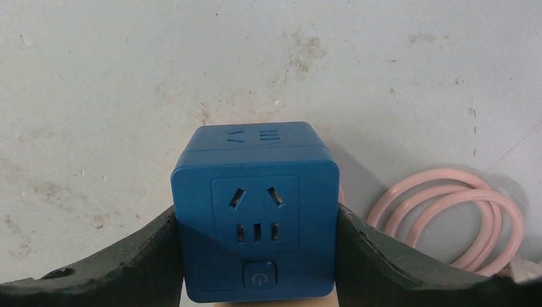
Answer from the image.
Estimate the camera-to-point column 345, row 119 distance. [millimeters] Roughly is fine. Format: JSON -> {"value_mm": 206}
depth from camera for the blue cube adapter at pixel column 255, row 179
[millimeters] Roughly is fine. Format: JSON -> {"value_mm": 114}
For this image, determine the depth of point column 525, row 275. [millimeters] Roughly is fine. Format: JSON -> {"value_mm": 234}
